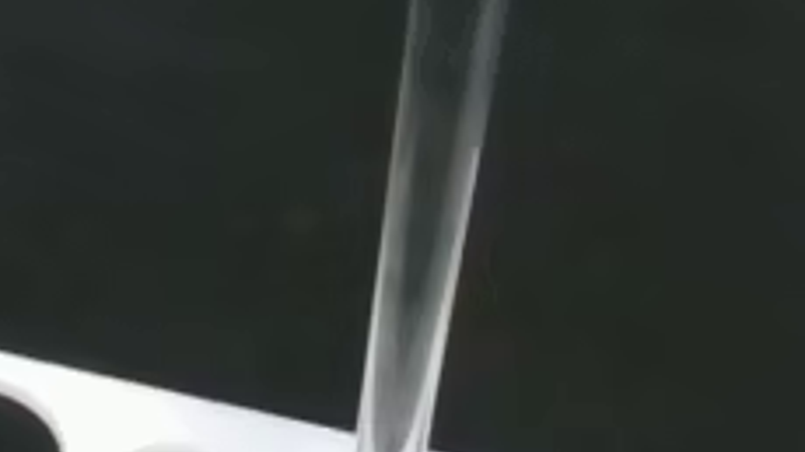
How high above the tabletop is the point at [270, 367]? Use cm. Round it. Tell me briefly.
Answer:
Its height is 0 centimeters.
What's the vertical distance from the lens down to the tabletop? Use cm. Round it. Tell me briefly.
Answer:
The camera is at 32 centimeters.
